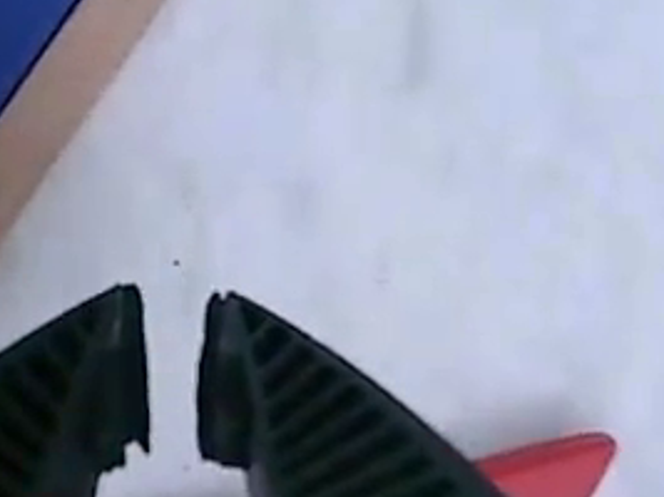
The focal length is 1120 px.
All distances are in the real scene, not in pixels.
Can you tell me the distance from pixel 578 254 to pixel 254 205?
4.6 centimetres

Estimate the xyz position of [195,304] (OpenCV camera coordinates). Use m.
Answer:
(-0.019, 0.008, 0.152)

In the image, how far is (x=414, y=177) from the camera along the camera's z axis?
159 millimetres

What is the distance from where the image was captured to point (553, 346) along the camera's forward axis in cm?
16.3

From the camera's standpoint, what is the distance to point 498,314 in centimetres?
16.1

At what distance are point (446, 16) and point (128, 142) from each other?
4.9 cm

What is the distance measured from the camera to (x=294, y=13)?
0.509ft

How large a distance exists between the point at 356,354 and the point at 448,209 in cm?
2.4

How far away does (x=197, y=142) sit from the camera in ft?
0.50

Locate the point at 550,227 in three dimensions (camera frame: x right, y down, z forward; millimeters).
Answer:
(31, -3, 163)

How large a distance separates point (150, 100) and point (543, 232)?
0.191 ft

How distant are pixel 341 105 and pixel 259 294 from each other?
1.13 inches

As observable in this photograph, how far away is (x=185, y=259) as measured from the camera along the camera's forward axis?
15.2 centimetres

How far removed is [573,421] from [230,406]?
0.210 feet

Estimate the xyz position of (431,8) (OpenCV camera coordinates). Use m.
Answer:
(0.014, -0.034, 0.159)

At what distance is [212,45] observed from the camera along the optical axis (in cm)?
15.3

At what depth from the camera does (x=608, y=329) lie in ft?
0.54

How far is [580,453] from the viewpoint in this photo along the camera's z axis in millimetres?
155
